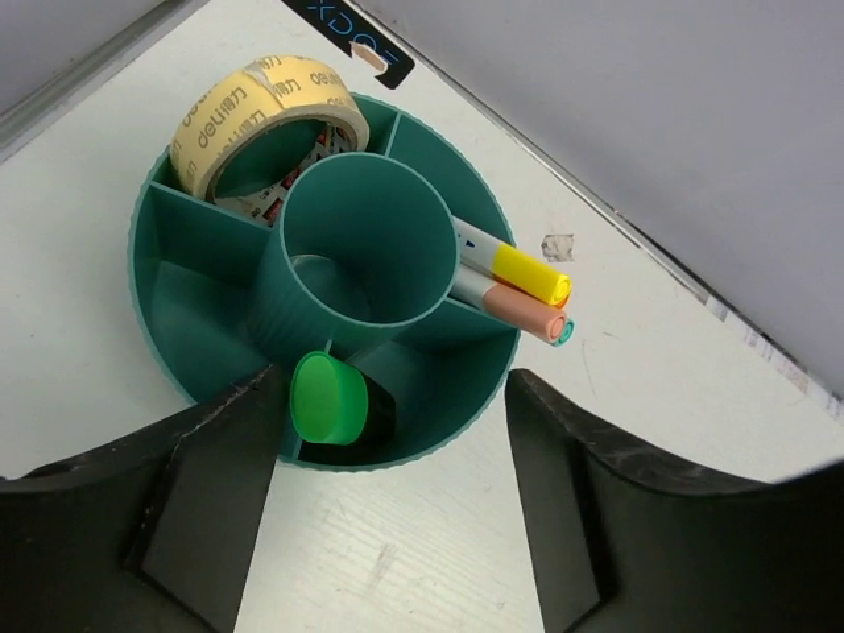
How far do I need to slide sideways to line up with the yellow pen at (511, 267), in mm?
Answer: The off-center distance of the yellow pen at (511, 267) from the gripper centerline is 42 millimetres right.
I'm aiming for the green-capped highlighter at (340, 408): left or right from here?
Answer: To grasp the green-capped highlighter at (340, 408), the jaws have to slide left.
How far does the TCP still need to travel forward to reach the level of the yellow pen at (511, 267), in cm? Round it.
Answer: In the gripper's forward direction, the gap from the tips to the yellow pen at (511, 267) measures 6 centimetres.
